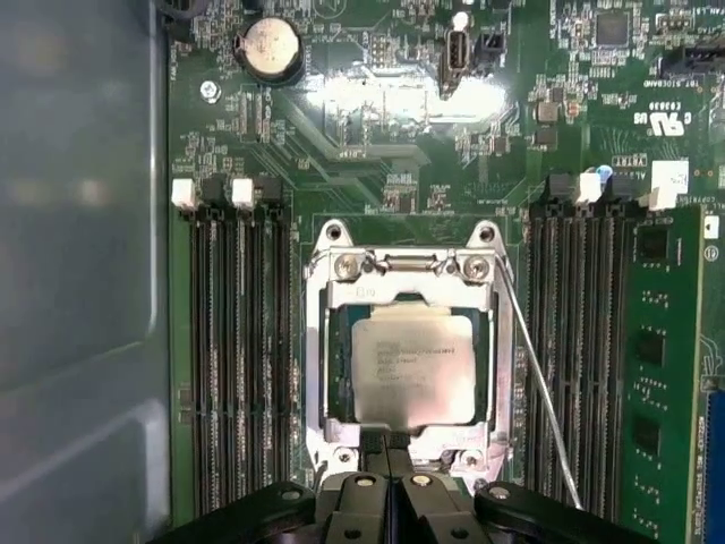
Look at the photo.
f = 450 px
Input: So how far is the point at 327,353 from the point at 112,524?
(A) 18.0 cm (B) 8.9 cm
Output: B
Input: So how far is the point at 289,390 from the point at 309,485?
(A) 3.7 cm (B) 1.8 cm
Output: A
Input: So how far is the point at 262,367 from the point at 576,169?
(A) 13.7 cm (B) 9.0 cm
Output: A
